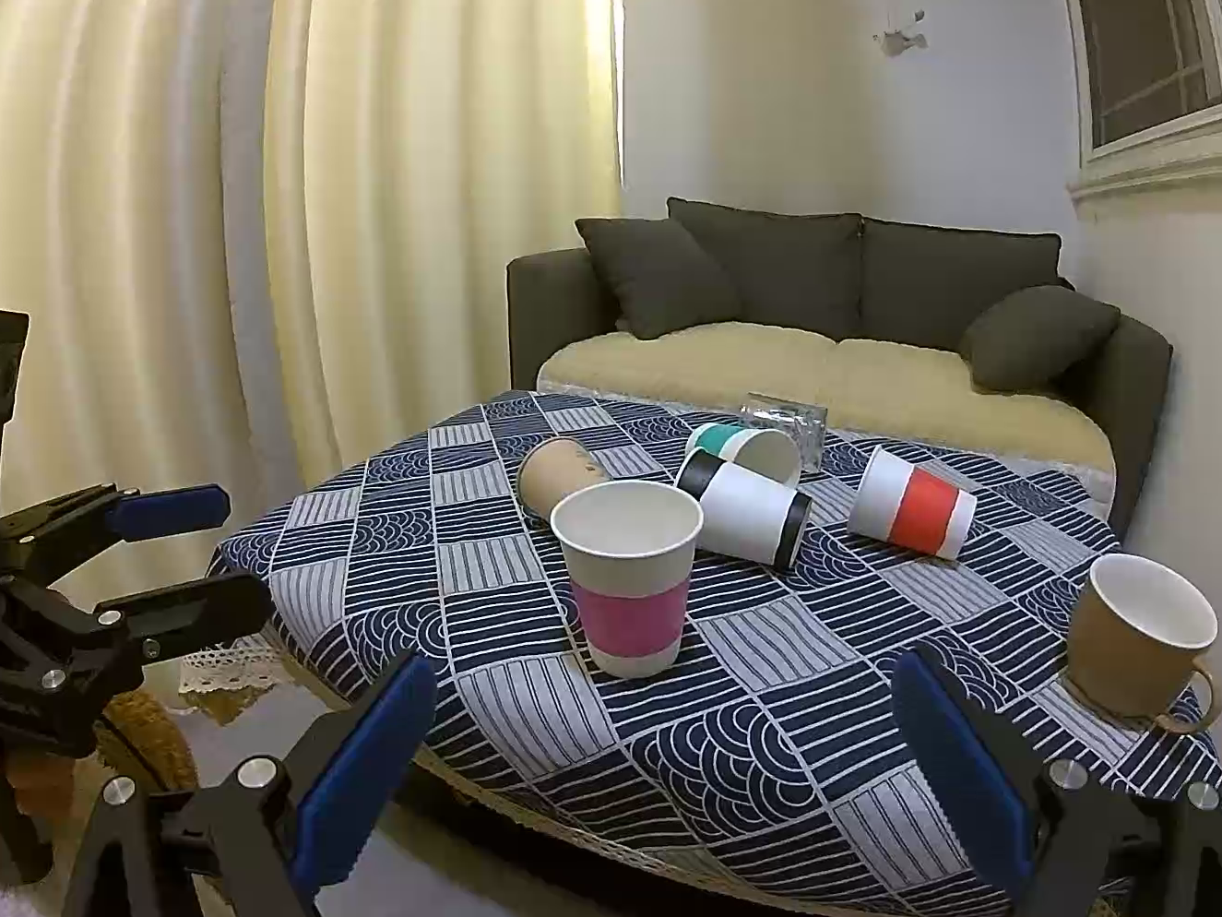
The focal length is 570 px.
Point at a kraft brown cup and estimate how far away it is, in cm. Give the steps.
Pixel: (555, 468)
Edges: (519, 495), (589, 453)
Span in pixels = √((589 − 519)² + (495 − 453)²) = 82 px
True span ≈ 6.6 cm
Distance = focal length × true span / span in pixels = 570 × 6.6 / 82 = 45.9 cm
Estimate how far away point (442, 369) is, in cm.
126.7
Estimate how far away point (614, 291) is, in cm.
123.7
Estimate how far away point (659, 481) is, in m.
0.54
